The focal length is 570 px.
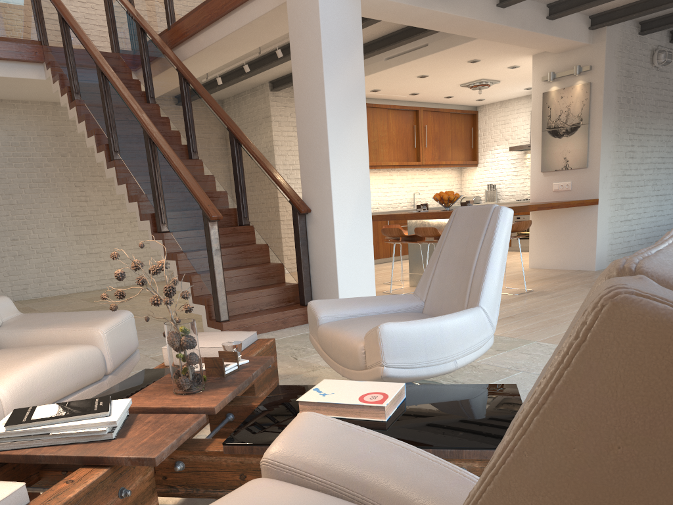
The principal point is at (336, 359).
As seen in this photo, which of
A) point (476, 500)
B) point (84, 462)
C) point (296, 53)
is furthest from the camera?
point (296, 53)

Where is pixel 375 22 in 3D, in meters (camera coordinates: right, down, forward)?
(0.41, -3.56, 6.05)

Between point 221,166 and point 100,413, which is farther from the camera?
point 221,166

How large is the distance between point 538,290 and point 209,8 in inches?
183

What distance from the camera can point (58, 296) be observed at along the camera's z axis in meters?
8.89

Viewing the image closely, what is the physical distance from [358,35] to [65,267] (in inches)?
248

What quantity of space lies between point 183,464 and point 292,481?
0.68 m

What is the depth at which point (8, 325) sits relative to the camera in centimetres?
341

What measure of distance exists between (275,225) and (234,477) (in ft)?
13.5

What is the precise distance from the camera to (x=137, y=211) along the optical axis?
5.81 meters

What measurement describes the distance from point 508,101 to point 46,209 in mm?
8468

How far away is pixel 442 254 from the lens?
3.25m

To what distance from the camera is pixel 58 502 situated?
4.85ft

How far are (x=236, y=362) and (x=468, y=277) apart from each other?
1.31 meters

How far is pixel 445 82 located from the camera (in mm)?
8978

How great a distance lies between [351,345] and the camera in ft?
9.08

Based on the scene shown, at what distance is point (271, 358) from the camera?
266 cm

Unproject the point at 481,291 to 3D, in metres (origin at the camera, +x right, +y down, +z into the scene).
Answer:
(0.72, -0.34, 2.86)

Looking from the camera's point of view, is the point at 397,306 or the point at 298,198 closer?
the point at 397,306

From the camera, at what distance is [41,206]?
8738mm

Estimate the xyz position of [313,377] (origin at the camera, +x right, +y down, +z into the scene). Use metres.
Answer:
(-0.14, 0.12, 3.66)

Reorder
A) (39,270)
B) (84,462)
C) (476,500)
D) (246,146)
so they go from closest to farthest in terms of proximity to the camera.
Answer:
(476,500)
(84,462)
(246,146)
(39,270)

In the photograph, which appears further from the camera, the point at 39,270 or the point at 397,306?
the point at 39,270
